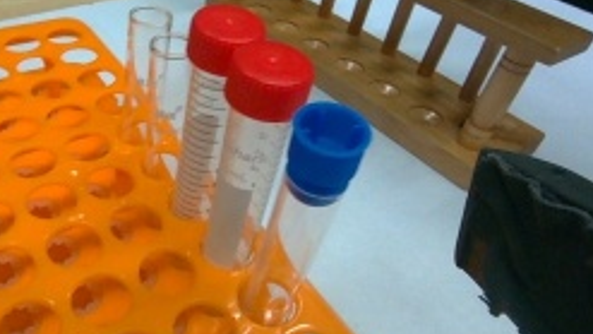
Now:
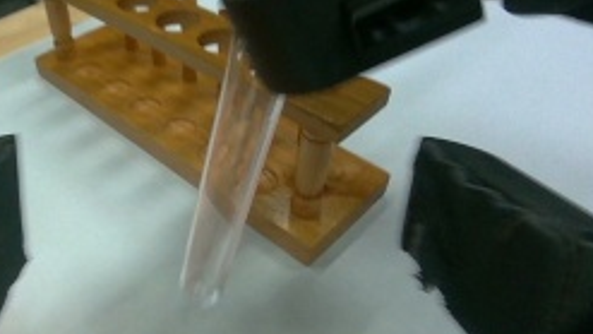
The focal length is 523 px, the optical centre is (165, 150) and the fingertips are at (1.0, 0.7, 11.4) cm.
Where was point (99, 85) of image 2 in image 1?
[270, 21]
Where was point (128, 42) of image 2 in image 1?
out of view
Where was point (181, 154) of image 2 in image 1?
[351, 84]
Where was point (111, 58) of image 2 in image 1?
[278, 4]
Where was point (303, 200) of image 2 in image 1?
[476, 130]
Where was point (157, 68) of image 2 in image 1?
[321, 19]
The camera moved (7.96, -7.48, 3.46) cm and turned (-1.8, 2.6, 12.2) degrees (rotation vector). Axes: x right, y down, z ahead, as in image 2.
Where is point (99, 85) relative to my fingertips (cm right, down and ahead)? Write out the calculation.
Match in image 1: (270, 21)
Lens distortion: small
Corrected for the turn = (270, 21) rotated by (1.8, -2.6, -12.2) degrees = (215, -12)
Parallax in x = 215 - 99 = 116 px
Pixels from centre = 215 - 165 = 50 px
Depth = (focal length * move right - pixels from centre * move ahead) / parallax = (523 * 7.96 - 50 * 3.46) / 116 = (4163.08 - 173) / 116 = 3990.08 / 116 = 34.4 cm
Right of the camera = (x - centre x) * depth / focal length = (99 - 165) * 34.4 / 523 = -4.3 cm
Down from the camera = (y - centre y) * depth / focal length = (85 - 150) * 34.4 / 523 = -4.3 cm
From the fingertips = (right, down, depth) - fingertips = (-4.3, -4.3, 34.4) - (1.0, 0.7, 11.4) = (-5.3, -5.0, 23.0) cm
Between the fingers? no
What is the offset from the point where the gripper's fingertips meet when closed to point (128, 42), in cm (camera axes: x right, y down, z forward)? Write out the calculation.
Match in image 1: out of view, so can't triangulate
Depth by eye ~ 36.7 cm
Right of the camera = (x - centre x) * depth / focal length = (128 - 165) * 36.7 / 523 = -2.6 cm
Down from the camera = (y - centre y) * depth / focal length = (42 - 150) * 36.7 / 523 = -7.6 cm
From the fingertips = (right, down, depth) - fingertips = (-2.6, -7.6, 36.7) - (1.0, 0.7, 11.4) = (-3.6, -8.3, 25.3) cm
Between the fingers? no
